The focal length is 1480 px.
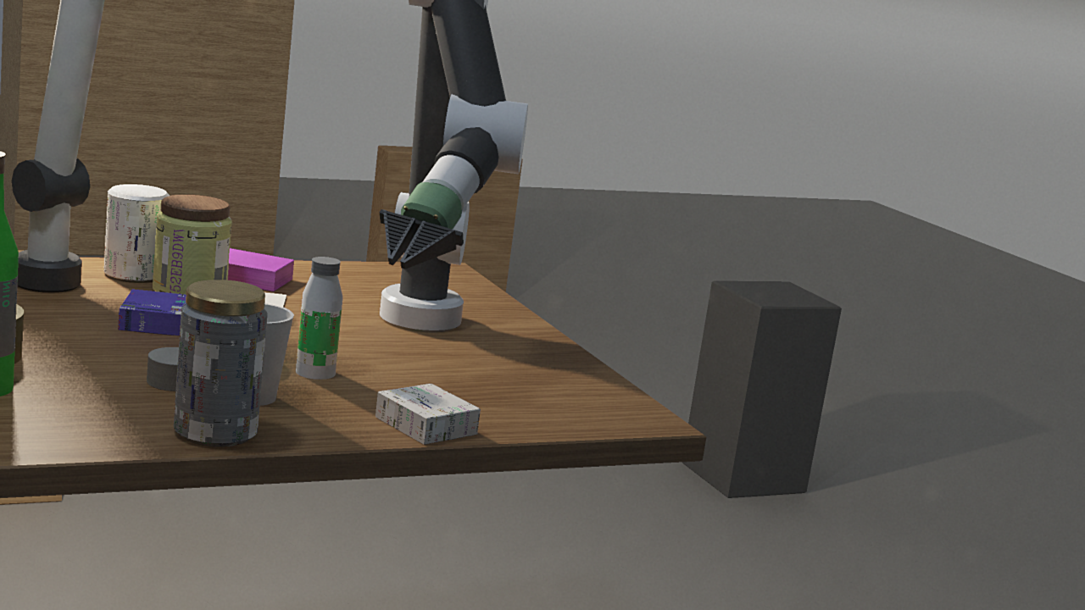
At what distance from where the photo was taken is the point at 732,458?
11.264ft

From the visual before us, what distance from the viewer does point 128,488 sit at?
4.333 feet

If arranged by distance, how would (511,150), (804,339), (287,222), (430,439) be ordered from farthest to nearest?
(287,222)
(804,339)
(511,150)
(430,439)

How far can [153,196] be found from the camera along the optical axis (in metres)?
1.825

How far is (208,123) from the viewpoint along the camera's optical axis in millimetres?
4772

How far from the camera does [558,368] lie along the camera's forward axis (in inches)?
68.38

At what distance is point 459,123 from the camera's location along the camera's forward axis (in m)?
1.595

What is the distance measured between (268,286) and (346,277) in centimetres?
14.2

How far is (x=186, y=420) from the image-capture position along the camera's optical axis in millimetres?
1364

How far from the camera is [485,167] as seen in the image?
1.579m

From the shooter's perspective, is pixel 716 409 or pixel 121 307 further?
pixel 716 409

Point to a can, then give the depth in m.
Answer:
[131, 232], 1.824 m

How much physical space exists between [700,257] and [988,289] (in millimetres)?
1193

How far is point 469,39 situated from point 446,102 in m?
0.108

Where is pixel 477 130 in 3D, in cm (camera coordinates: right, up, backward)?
(-6.9, 18.7, -159.1)

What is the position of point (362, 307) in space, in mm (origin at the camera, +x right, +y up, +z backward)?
(-227, -3, -1874)

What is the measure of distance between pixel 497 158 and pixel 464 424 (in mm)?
307

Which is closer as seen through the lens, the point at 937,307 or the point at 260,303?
the point at 260,303
